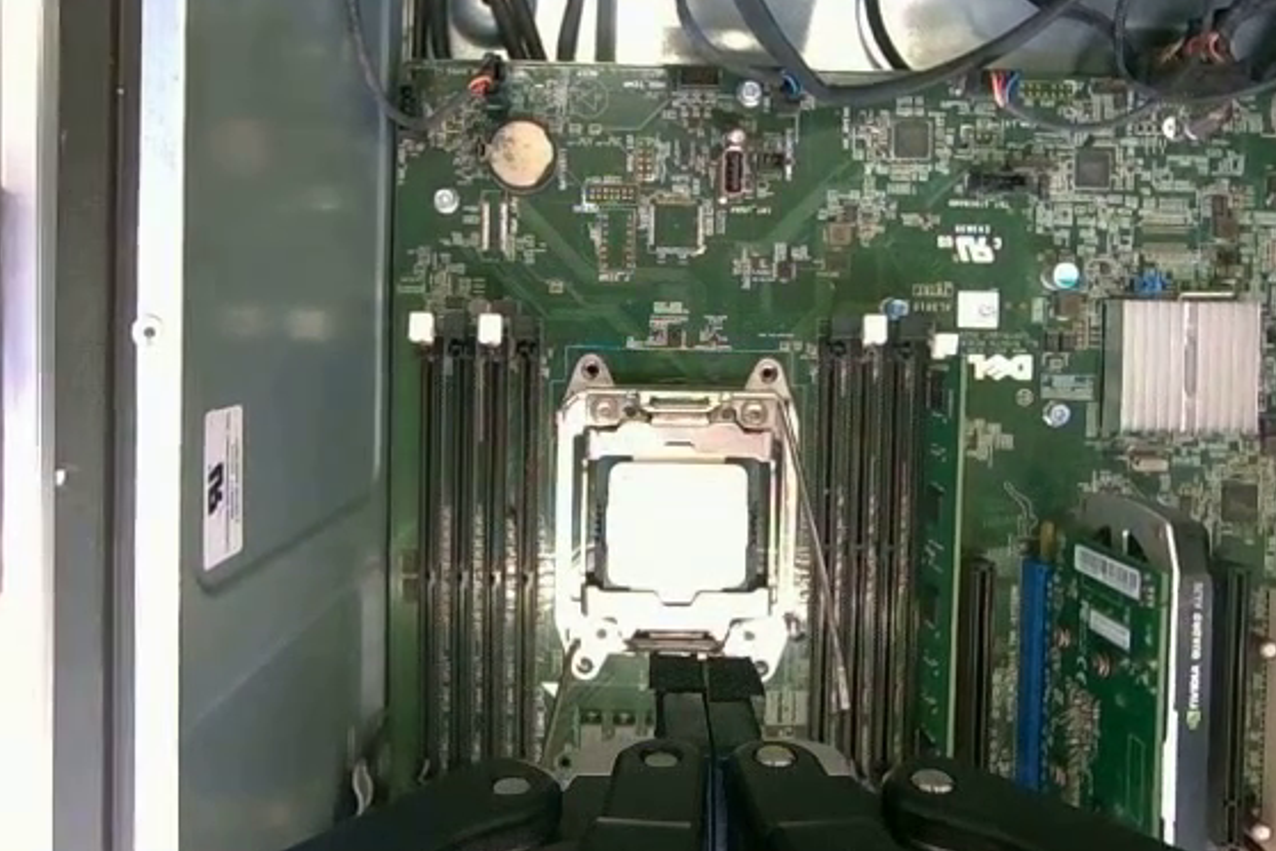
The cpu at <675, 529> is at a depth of 28.3cm.
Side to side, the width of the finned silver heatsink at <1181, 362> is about 4.7cm.
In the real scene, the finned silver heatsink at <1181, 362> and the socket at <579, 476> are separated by 19.3cm, point to point.
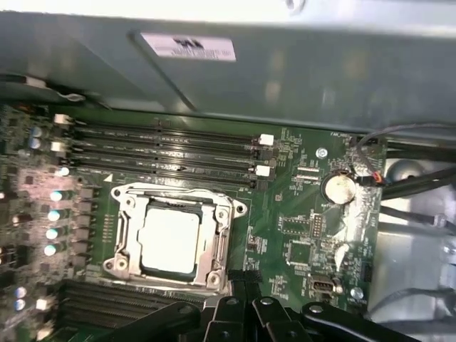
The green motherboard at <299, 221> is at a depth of 20.2cm.
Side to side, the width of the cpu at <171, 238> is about 4.4cm.
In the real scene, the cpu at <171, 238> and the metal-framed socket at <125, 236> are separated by 3.6cm, point to point.
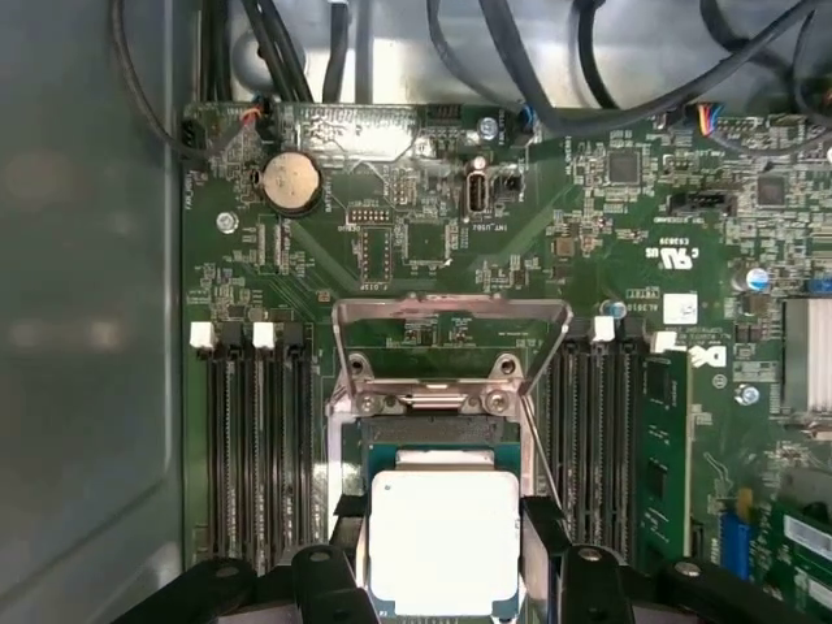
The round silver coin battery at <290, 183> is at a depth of 18.2cm.
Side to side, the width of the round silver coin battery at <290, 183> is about 2.3cm.
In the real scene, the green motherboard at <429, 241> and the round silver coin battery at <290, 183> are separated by 5.4cm, point to point.
